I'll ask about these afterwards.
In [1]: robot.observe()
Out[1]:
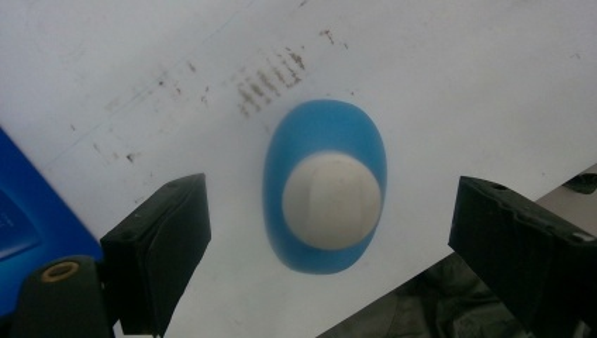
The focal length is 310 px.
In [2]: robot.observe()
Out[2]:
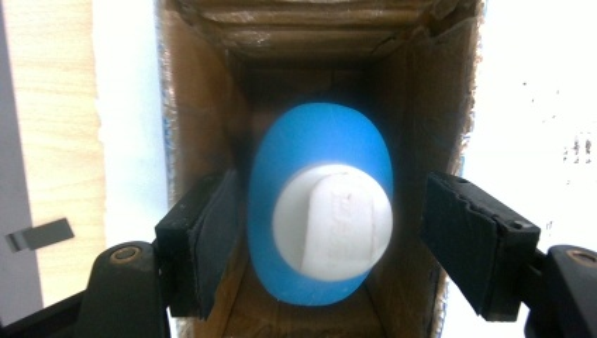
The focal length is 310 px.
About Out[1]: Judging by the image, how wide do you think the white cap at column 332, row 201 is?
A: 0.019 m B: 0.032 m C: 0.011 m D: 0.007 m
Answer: B
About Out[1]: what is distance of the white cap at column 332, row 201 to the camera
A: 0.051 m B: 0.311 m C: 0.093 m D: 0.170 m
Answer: C
